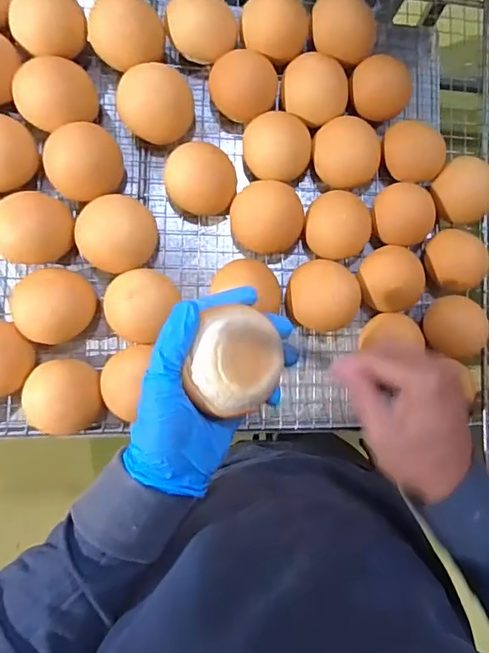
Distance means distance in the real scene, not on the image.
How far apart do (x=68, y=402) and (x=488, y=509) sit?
1.307 ft

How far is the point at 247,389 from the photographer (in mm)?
328

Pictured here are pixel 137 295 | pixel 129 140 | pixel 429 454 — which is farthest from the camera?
pixel 129 140

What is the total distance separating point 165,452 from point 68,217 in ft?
1.01

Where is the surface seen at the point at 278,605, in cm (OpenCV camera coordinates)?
(2.2, 16.4, 28.9)

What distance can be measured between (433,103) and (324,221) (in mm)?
223

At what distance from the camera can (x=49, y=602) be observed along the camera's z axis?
0.33 metres

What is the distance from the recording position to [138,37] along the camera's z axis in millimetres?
531

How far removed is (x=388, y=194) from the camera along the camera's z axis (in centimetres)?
52.0

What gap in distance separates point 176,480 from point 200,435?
33mm

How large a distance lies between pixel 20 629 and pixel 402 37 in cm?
69.0

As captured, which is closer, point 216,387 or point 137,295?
point 216,387

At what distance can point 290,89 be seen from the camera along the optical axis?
0.53 meters

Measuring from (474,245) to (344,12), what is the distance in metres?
0.30

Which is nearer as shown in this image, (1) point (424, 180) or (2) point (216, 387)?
(2) point (216, 387)

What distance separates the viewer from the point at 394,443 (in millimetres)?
315

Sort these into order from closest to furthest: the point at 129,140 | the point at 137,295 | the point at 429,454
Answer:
the point at 429,454
the point at 137,295
the point at 129,140

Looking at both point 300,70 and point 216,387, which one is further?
point 300,70

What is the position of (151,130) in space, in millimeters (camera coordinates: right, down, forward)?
(-97, -212, 530)

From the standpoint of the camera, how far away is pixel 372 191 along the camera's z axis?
563mm

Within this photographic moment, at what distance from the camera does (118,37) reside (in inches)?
20.84

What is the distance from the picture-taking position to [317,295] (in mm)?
515

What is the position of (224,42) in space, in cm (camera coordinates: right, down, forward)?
(-2.0, -31.9, 53.6)
